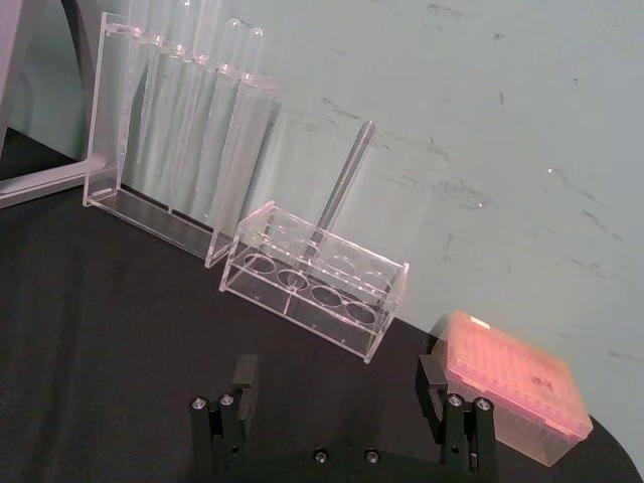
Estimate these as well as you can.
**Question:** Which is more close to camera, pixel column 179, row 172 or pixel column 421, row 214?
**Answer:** pixel column 421, row 214

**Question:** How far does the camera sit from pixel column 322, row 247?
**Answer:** 41.4 cm

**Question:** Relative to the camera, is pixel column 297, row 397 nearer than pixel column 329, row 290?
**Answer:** yep

